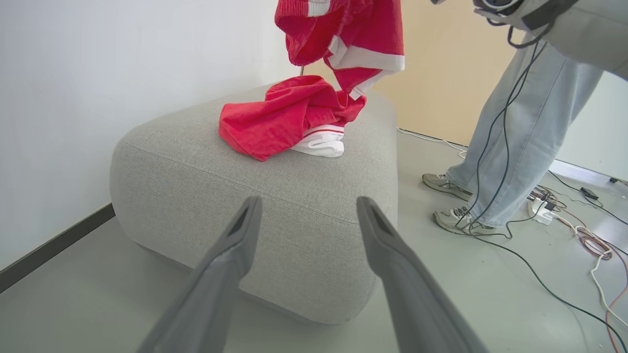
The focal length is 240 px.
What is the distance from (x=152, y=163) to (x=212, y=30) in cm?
58.6

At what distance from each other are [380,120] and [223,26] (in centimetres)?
61.7

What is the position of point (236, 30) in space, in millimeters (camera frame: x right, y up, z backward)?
(-285, 516, -882)

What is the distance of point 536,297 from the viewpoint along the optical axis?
687 millimetres

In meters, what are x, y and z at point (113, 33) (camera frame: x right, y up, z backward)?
(-0.440, 0.299, -0.502)

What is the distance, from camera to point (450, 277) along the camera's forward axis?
701 mm

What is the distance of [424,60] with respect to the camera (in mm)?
1502

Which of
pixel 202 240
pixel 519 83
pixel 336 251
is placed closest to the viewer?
pixel 336 251

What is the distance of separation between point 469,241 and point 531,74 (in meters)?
0.574

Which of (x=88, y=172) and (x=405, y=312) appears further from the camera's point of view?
(x=88, y=172)

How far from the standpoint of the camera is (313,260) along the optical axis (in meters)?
0.349

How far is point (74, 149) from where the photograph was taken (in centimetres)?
50.6

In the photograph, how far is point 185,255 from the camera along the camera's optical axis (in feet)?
1.411

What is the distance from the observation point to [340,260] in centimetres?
34.4

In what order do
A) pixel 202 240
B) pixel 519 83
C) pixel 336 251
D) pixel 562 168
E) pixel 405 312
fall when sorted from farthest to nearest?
pixel 562 168 > pixel 519 83 > pixel 202 240 > pixel 336 251 > pixel 405 312

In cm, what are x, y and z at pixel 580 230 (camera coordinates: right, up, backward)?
(125.3, -29.0, -105.5)

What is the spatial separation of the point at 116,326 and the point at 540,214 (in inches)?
61.57

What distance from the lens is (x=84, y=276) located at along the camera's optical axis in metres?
0.488

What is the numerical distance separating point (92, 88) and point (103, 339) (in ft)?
1.657

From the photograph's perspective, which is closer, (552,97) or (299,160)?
(299,160)

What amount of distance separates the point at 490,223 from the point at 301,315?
82.1 centimetres

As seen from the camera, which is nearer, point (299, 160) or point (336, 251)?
point (336, 251)

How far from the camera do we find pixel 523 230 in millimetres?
996
